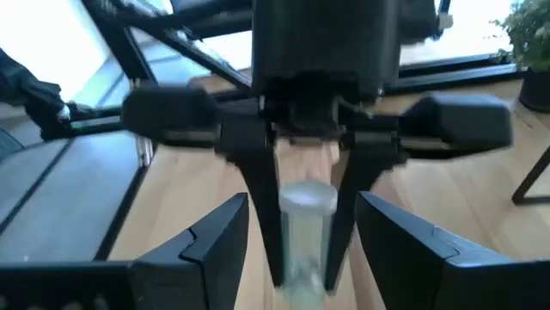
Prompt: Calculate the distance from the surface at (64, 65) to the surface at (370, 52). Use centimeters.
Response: About 295.2 centimeters apart.

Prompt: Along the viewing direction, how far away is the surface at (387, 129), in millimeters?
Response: I'd estimate 143 millimeters.

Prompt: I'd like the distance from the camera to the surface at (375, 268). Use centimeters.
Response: 9.1 centimeters from the camera.

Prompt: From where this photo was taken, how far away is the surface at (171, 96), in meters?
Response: I'd say 0.125 meters.

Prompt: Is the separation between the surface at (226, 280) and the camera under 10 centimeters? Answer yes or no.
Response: yes

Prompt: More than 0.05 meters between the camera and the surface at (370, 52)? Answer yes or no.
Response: yes

